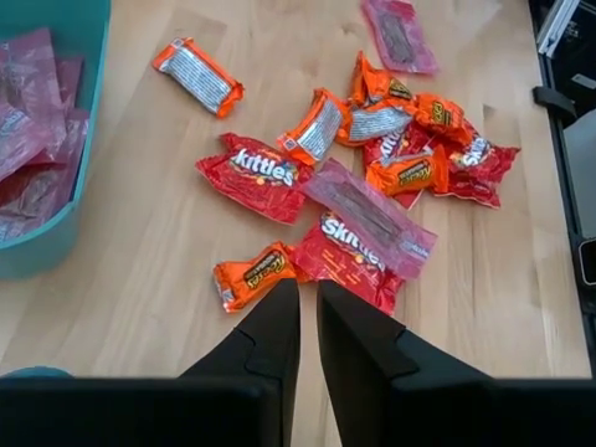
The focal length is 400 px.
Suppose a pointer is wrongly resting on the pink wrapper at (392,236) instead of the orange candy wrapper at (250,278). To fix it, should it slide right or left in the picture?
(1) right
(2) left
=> 2
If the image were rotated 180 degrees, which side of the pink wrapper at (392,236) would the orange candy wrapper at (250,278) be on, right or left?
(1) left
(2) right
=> 2
